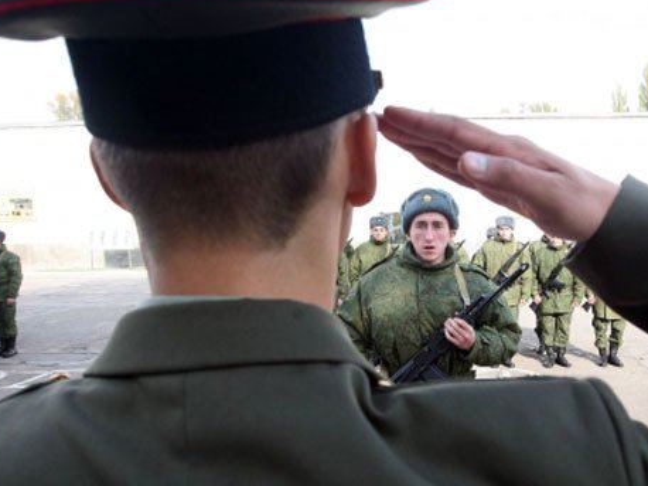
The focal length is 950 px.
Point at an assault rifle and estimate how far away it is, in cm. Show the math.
Pixel: (442, 343)
Endpoints: (396, 383), (527, 264)
Span in the image = √((527 - 396)² + (383 - 264)²) = 177 px
True span ≈ 65.0 cm
Depth = focal length × true span / span in the image = 950 × 65.0 / 177 = 348.9 cm
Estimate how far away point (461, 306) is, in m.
3.651
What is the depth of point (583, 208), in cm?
142.9
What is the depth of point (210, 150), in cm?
131.0
